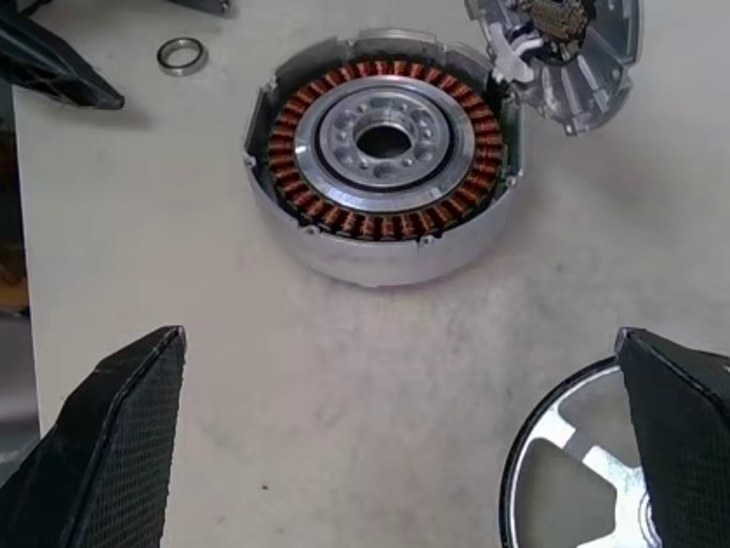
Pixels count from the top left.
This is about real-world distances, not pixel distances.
The vector from the spot at 292,322 to the spot at 122,200 has a length of 8.1 cm.
From where the picture was taken, the spot at 292,322 is about 21.6 cm away.
From the viewpoint of this photo, the spot at 715,195 is 23.6 cm away.
Seen from the camera, the spot at 153,367 lies at a depth of 8.8 cm.
The spot at 581,286 appears at a camera distance of 22.0 cm.
The range from the camera to the spot at 58,319 is 21.8 cm.
Of the spot at 65,413 and the spot at 122,200, the camera is farther from the spot at 122,200.
